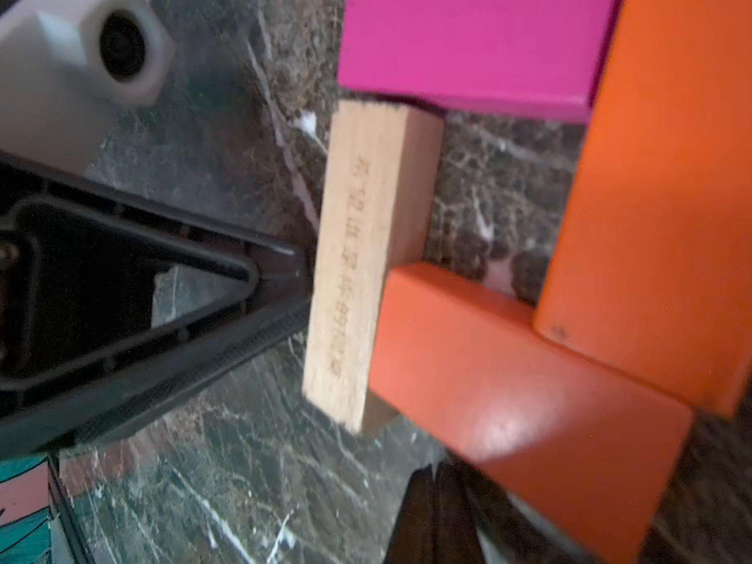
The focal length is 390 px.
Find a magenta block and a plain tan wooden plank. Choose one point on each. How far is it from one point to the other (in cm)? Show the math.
Magenta block: pixel (479, 0), depth ~ 7.0 cm
Plain tan wooden plank: pixel (386, 138), depth ~ 8.5 cm
Difference across the image ~ 2.6 cm
Depth difference = 8.5 - 7.0 = 1.5 cm
Straight-line distance = sqrt(difference across the image**2 + depth difference**2) = sqrt(2.6**2 + 1.5**2) = 3.0 cm
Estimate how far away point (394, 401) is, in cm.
8.9
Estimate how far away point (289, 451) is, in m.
0.143
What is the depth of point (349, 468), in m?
0.122
